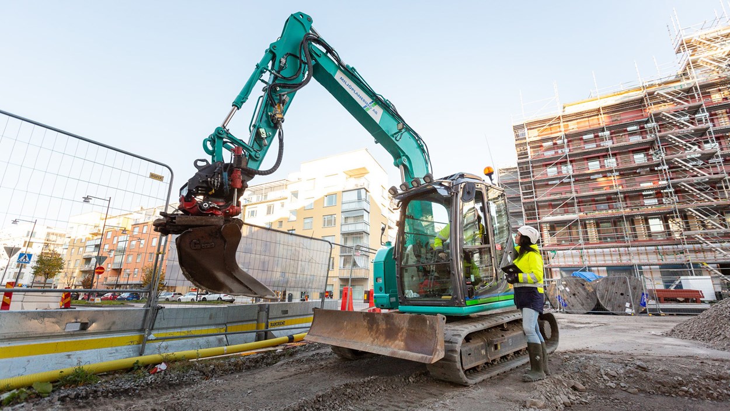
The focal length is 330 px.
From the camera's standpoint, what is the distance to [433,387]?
3623 millimetres

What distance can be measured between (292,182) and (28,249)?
35741 mm

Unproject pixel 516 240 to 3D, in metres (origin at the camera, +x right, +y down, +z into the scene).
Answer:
(1.97, 0.45, 4.32)

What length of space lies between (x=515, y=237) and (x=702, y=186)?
27433 mm

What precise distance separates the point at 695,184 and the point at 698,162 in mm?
1571

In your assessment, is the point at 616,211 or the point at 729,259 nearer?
the point at 729,259

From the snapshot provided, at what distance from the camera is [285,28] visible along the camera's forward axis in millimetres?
4773

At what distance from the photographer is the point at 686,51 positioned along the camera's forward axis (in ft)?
82.1

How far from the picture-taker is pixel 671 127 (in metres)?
24.2

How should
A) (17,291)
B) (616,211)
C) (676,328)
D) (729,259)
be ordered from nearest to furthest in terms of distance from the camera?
(17,291)
(676,328)
(729,259)
(616,211)

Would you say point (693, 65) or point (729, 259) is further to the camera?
point (693, 65)

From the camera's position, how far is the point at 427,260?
4414 mm

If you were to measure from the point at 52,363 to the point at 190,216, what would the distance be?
2.02 metres

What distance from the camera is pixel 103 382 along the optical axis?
133 inches

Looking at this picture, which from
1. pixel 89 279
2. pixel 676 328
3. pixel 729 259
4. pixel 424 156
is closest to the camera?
pixel 89 279

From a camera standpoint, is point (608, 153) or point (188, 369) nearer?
point (188, 369)

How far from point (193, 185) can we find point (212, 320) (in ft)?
8.04

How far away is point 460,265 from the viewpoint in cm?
397

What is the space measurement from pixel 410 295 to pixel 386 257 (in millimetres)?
813

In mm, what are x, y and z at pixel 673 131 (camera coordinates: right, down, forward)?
(21349, -5140, 23094)

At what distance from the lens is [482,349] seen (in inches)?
155

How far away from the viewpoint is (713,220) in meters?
21.4

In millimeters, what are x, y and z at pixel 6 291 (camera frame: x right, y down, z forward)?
(-3480, 834, 3236)
